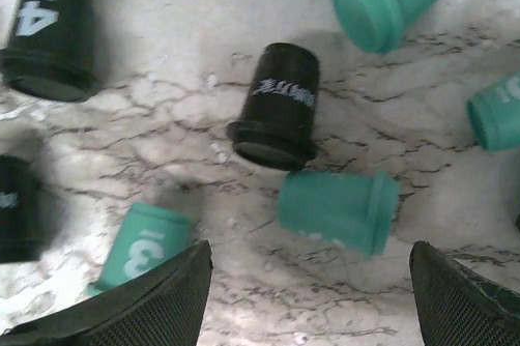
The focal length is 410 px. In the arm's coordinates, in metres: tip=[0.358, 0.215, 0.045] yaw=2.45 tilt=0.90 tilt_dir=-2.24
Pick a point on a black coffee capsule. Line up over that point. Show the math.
Black coffee capsule: at (47, 59)
Going straight down, the gripper lands at: (306, 248)
Gap right in the picture ~ -0.093 m
Gap up in the picture ~ 0.072 m
Picture right, in the arm's axes = (cos(yaw), sin(yaw)) = (cos(2.45), sin(2.45)) = (-0.770, 0.638)
Picture up, in the arm's axes = (-sin(yaw), cos(yaw)) = (-0.638, -0.770)
Move = gap right * picture right + gap up * picture up = -0.093 * (-0.770, 0.638) + 0.072 * (-0.638, -0.770) = (0.026, -0.115) m
Target = tip + move = (0.358, 0.215) + (0.026, -0.115) = (0.384, 0.100) m
Length of the move = sqrt(0.026**2 + (-0.115)**2) = 0.118 m
Lined up already (within 0.02 m)? 0.118 >= 0.02, so no
